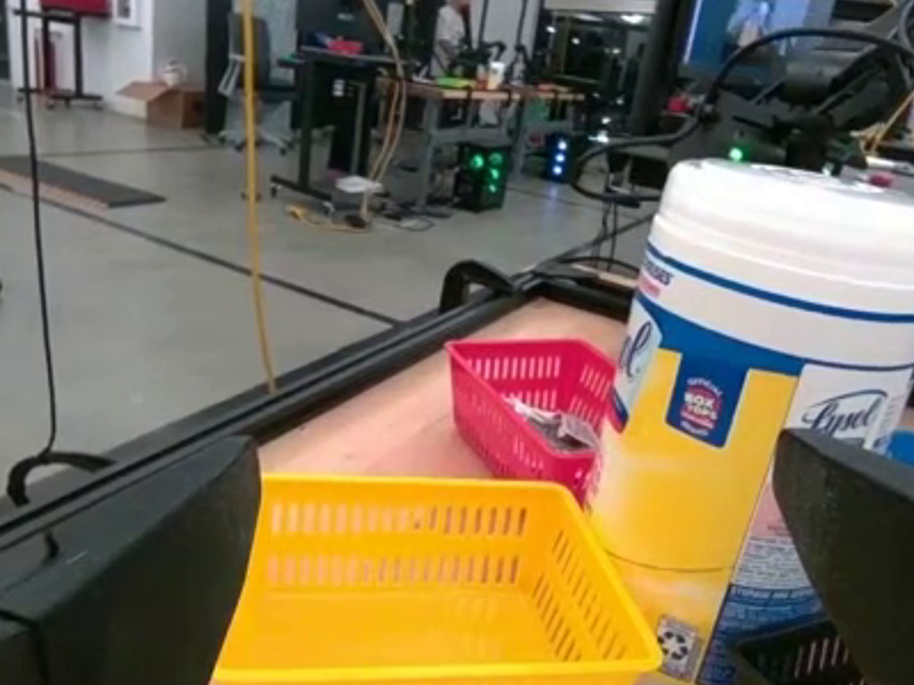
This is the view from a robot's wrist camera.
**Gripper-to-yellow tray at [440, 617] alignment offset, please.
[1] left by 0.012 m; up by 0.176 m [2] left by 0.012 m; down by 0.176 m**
[2] left by 0.012 m; down by 0.176 m

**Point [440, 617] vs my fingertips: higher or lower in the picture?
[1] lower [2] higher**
[1] lower

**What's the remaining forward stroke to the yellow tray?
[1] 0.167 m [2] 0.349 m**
[1] 0.167 m

